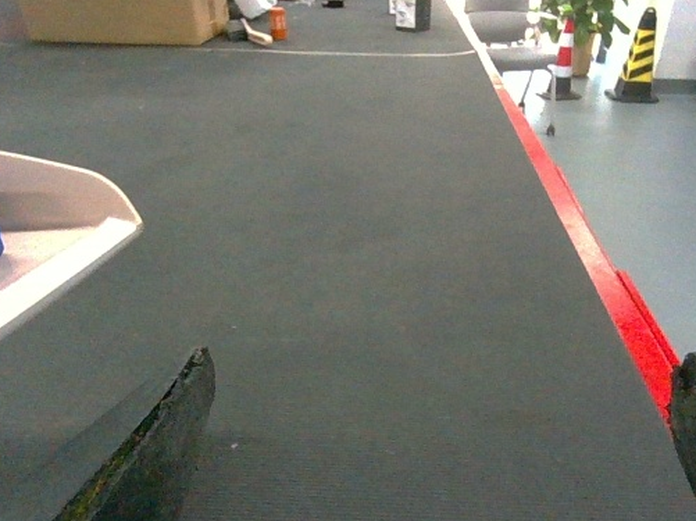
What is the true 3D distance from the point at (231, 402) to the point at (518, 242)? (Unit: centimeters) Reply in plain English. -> The straight-line distance between the point at (231, 402) and the point at (518, 242) is 34.2 cm.
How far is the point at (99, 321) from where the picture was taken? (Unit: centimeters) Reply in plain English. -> Measured from the camera, the point at (99, 321) is 47.5 cm away.
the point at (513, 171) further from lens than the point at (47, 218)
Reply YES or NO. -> YES
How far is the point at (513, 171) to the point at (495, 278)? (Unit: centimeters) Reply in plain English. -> The distance from the point at (513, 171) to the point at (495, 278) is 28.8 cm.
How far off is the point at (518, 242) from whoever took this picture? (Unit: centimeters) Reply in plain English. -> The estimated depth of the point at (518, 242) from the camera is 58.0 cm.
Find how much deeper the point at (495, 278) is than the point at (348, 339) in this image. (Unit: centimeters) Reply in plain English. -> Seen from the camera, the point at (495, 278) lies further off than the point at (348, 339) by about 7.4 cm.
